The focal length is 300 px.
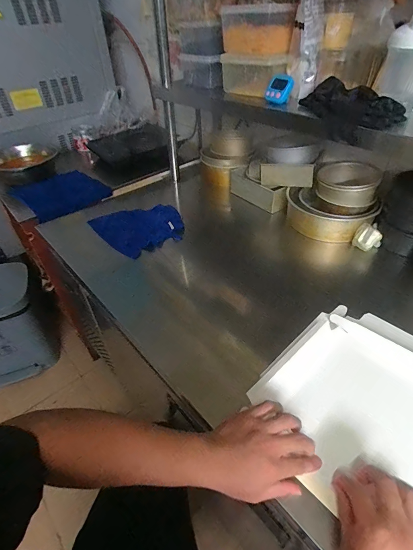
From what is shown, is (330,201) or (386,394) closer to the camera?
(386,394)

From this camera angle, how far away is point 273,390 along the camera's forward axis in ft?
1.62

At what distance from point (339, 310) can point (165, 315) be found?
1039 millimetres

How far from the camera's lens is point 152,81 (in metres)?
1.40

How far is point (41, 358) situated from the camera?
1.39 metres

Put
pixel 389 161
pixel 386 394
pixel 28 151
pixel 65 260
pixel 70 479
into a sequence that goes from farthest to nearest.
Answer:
pixel 28 151 → pixel 65 260 → pixel 389 161 → pixel 386 394 → pixel 70 479

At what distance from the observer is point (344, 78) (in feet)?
2.38

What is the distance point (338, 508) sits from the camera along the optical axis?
38.5cm

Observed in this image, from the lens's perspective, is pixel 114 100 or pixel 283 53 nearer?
pixel 283 53

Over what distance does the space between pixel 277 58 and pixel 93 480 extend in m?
0.91

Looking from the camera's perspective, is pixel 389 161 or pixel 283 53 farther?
pixel 389 161

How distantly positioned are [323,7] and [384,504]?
94.5cm

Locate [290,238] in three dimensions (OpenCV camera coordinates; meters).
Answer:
(0.271, -0.118, 0.979)

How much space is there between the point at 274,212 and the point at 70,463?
811 millimetres

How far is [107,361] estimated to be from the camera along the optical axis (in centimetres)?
143.4

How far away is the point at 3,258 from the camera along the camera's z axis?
140.1 cm

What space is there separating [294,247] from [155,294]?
2.563ft

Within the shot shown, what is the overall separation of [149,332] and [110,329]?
18.9 centimetres

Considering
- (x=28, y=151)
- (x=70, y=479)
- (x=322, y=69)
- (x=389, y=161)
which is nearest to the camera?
(x=70, y=479)

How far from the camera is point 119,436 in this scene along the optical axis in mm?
416

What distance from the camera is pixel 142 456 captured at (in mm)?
412

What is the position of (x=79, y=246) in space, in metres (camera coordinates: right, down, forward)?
(-0.469, -0.106, 1.122)

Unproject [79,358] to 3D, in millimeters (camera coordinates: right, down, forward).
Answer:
(-593, 389, 1419)
